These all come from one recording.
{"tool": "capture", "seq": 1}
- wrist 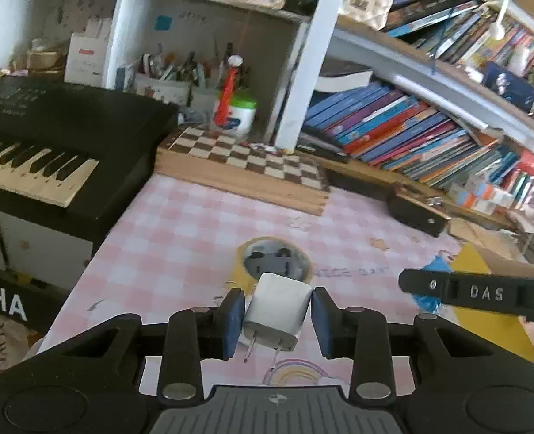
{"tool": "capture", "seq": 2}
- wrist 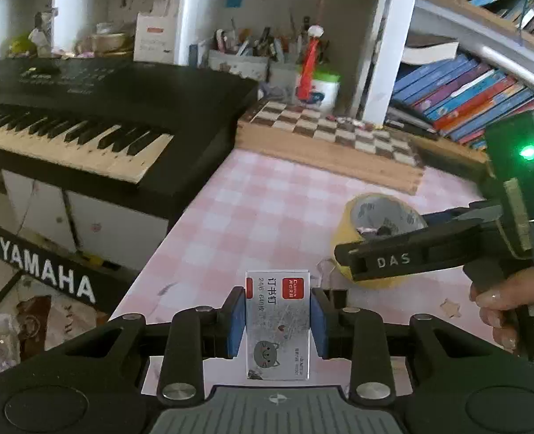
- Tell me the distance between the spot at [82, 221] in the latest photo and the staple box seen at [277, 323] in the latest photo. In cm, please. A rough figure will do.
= 104
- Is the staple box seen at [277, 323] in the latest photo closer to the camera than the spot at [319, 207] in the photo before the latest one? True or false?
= true
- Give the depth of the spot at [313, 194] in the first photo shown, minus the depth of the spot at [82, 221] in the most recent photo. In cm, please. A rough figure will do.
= -45
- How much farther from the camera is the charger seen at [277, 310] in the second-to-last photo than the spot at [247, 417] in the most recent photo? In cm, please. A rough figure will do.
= 8
